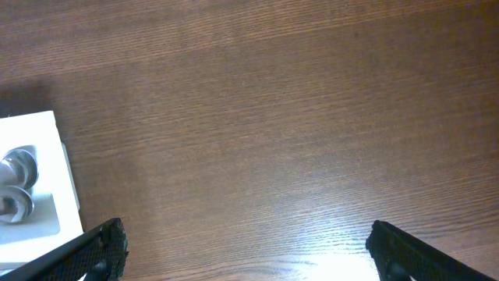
> Find: distance between gripper tips and the metal utensil located at (16, 201). Round it. Don't use digits.
twenty-eight centimetres
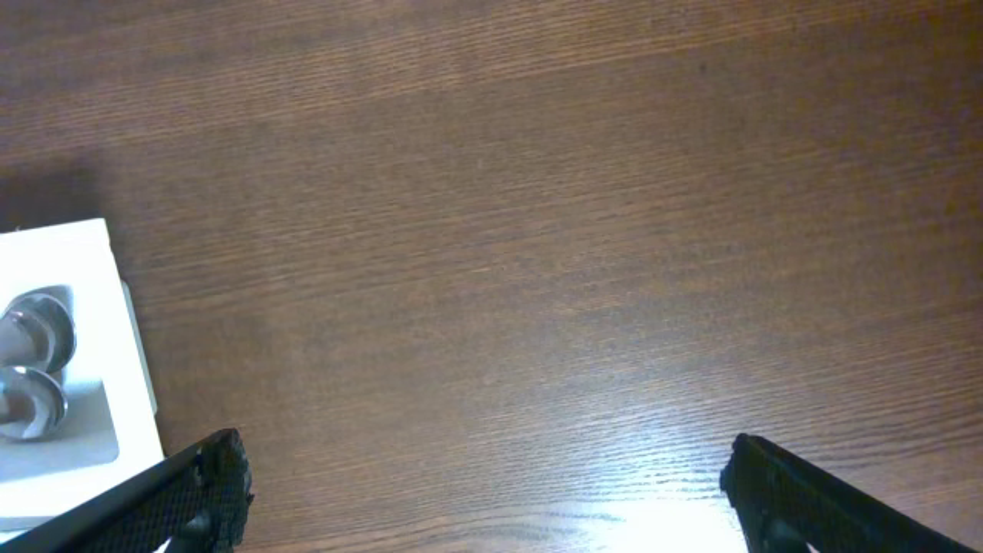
> Find: distance between gripper tips and the metal utensil located at (33, 394). Round it. Don't use digits.
twenty-eight centimetres
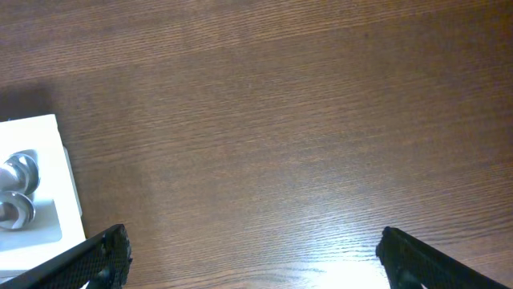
> Find: distance between gripper tips and the metal utensil located at (17, 205). Round it. Don't use digits.
twenty-eight centimetres
